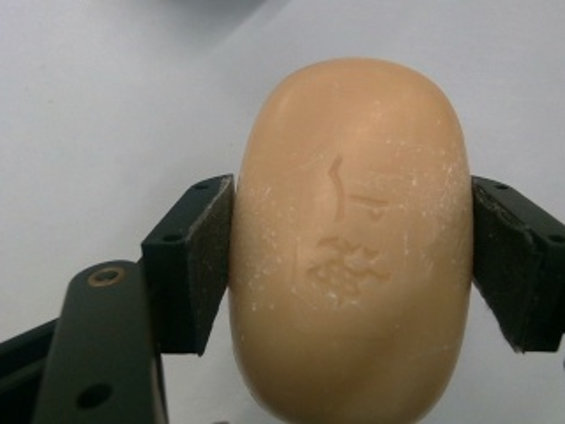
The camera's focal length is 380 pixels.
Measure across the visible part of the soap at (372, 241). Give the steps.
True span ≈ 5.9 cm
Opposite edges: (232, 241), (472, 241)
Apparent span = 472 - 232 = 240 px
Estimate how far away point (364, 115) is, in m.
0.09
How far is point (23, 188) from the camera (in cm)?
19.1
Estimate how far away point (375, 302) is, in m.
0.08
